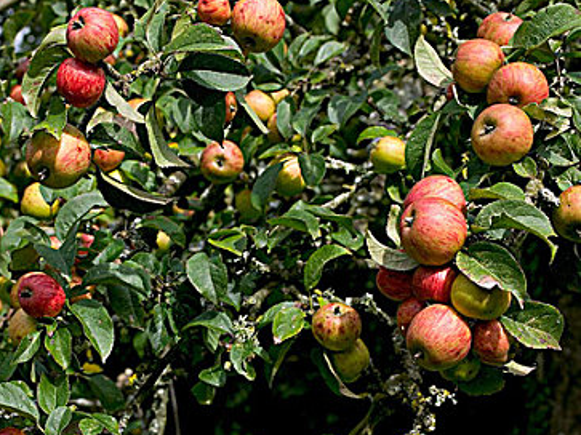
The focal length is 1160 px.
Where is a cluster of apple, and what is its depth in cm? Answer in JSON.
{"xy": [444, 285], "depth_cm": 113.2}
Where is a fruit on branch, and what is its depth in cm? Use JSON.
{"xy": [432, 231], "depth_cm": 110.3}
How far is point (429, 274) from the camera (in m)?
1.145
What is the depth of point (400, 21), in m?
1.313
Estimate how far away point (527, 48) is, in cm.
124.7
